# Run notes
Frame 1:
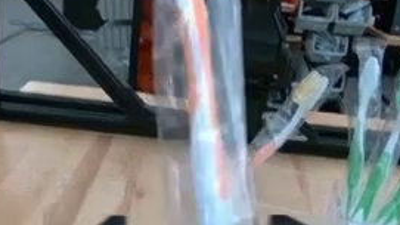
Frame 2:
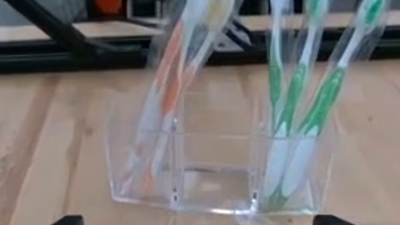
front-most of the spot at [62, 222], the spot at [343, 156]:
the spot at [62, 222]
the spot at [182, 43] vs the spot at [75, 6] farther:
the spot at [75, 6]
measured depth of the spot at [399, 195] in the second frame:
42 centimetres
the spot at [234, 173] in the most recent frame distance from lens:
44 centimetres
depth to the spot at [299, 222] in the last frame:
39 centimetres
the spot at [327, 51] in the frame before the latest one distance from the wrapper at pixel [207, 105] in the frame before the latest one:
208 centimetres
